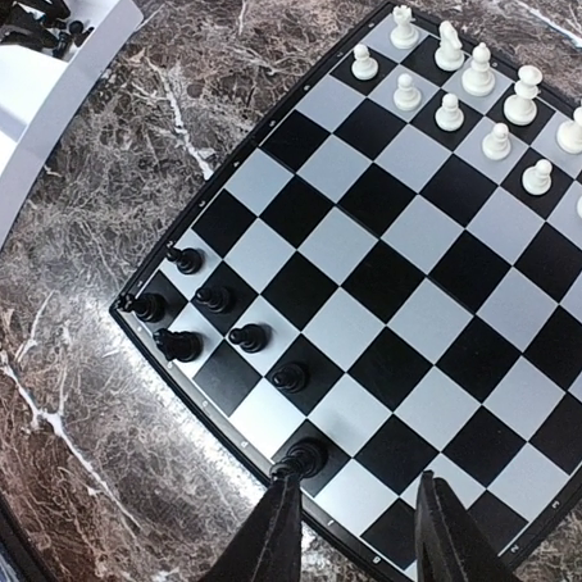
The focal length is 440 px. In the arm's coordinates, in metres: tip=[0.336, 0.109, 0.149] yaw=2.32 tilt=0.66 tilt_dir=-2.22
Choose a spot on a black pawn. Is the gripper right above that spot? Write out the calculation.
Black pawn: pixel (250, 337)
Going straight down, the gripper lands at: (391, 428)
Offset right in the picture ≈ -0.070 m
Offset up in the picture ≈ 0.045 m
Picture right, in the arm's axes = (cos(yaw), sin(yaw)) = (cos(2.32), sin(2.32)) = (-0.681, 0.732)
Picture up, in the arm's axes = (-sin(yaw), cos(yaw)) = (-0.732, -0.681)
Move = offset right × picture right + offset up × picture up = -0.070 × (-0.681, 0.732) + 0.045 × (-0.732, -0.681) = (0.015, -0.082) m
Target = tip + move = (0.336, 0.109) + (0.015, -0.082) = (0.351, 0.027) m
Distance to move = √(0.015² + (-0.082)²) = 0.083 m
Lined up (within 0.02 m)? 0.083 ≥ 0.02, so no
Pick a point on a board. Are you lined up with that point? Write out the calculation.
Board: pixel (473, 332)
Going straight down, the gripper lands at: (391, 428)
Offset right in the picture ≈ 0.042 m
Offset up in the picture ≈ 0.047 m
Picture right, in the arm's axes = (cos(yaw), sin(yaw)) = (cos(2.32), sin(2.32)) = (-0.681, 0.732)
Picture up, in the arm's axes = (-sin(yaw), cos(yaw)) = (-0.732, -0.681)
Move = offset right × picture right + offset up × picture up = 0.042 × (-0.681, 0.732) + 0.047 × (-0.732, -0.681) = (-0.063, -0.001) m
Target = tip + move = (0.336, 0.109) + (-0.063, -0.001) = (0.273, 0.108) m
Distance to move = √((-0.063)² + (-0.001)²) = 0.063 m
Lined up (within 0.02 m)? 0.063 ≥ 0.02, so no
